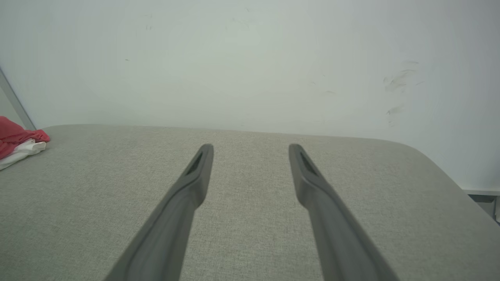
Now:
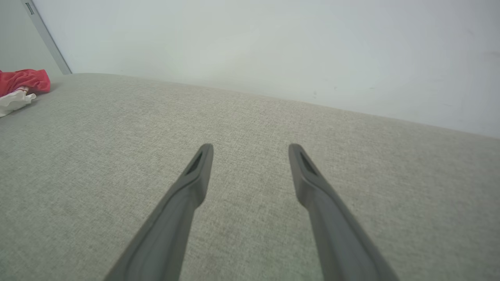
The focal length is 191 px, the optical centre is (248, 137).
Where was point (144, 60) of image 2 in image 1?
[111, 110]
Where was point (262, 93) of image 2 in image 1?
[208, 126]
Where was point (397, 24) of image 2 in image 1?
[276, 82]
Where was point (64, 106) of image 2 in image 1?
[70, 150]
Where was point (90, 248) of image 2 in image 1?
[130, 203]
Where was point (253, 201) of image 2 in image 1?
hidden
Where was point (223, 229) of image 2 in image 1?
hidden
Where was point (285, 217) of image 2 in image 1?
[214, 178]
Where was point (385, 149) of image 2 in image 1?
[263, 148]
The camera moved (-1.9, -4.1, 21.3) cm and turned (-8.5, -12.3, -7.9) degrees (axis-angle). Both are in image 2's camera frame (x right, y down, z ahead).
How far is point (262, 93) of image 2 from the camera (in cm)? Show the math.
Match in image 1: (208, 126)
Lens distortion: small
With the camera's turn undone = (208, 126) rotated by (8.5, 12.3, 7.9) degrees = (253, 95)
Shift in x = 253 - 262 = -9 px, too small to triangulate
Estimated depth ≈ 48.6 cm
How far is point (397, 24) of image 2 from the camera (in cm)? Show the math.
Match in image 1: (276, 82)
Lens distortion: too large to triangulate
Estimated depth ≈ 31.1 cm
